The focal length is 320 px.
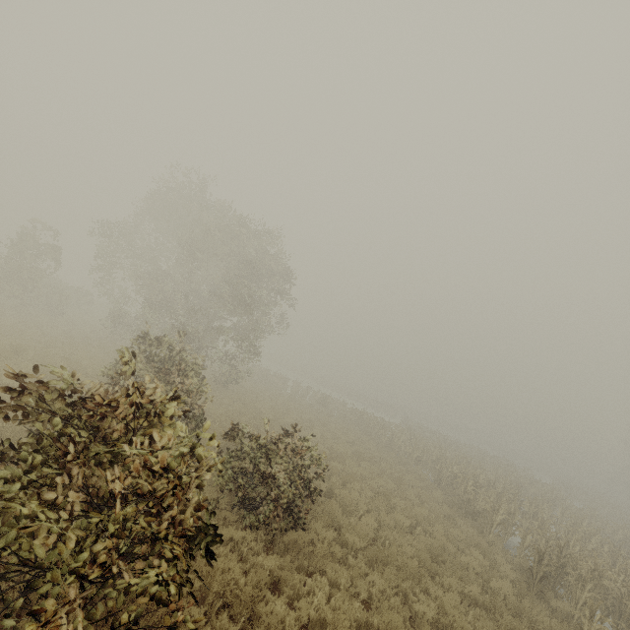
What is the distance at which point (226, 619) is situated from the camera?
16.8ft

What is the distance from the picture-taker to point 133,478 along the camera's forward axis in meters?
3.19

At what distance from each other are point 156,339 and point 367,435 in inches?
787

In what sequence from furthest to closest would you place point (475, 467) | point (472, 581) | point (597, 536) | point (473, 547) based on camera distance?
point (475, 467) > point (597, 536) > point (473, 547) > point (472, 581)

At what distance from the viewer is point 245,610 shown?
550 cm

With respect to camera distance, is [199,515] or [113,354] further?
[113,354]

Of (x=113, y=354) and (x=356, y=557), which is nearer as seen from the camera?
(x=356, y=557)

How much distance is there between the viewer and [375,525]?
1011cm

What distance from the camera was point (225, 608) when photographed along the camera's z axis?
5469 mm

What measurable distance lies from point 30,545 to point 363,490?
1250cm

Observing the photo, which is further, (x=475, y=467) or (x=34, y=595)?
(x=475, y=467)

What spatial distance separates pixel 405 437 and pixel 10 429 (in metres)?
24.1

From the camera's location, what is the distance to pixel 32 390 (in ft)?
13.5

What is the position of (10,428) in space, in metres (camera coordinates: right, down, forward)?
(-7.72, 2.88, 7.98)

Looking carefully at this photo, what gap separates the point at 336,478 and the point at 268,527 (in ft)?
18.4

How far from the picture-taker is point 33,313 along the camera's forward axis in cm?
2316

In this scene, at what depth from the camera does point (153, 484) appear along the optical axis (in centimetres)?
342

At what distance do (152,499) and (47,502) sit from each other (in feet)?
3.64

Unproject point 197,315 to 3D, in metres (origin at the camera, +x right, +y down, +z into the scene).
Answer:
(-7.69, 0.03, 20.59)

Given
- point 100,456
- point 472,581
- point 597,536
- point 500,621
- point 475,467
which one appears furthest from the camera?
point 475,467

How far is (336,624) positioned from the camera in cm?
543

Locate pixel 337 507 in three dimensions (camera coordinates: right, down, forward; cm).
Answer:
(71, 619, 1012)

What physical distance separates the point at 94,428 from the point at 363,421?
2599cm
